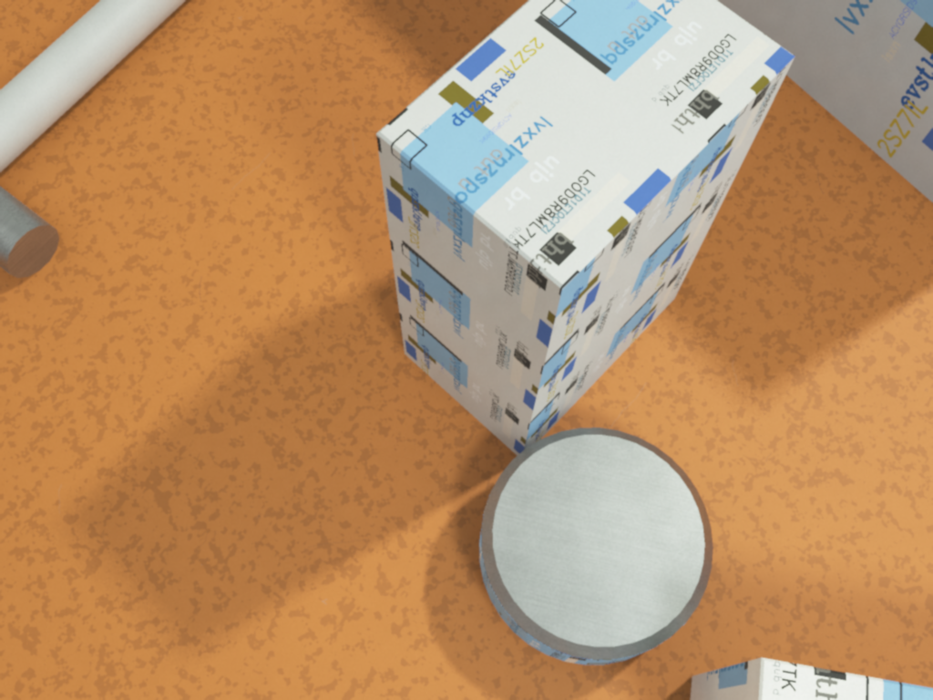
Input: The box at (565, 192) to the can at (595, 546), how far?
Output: 15.2 cm
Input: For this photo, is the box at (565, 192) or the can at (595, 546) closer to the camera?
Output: the box
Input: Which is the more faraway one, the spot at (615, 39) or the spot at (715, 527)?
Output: the spot at (715, 527)
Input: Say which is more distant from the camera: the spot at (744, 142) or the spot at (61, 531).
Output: the spot at (61, 531)
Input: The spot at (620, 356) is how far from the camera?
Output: 43.0 cm
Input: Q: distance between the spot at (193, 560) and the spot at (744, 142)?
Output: 25.7 cm
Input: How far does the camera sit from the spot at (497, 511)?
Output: 37.0 cm
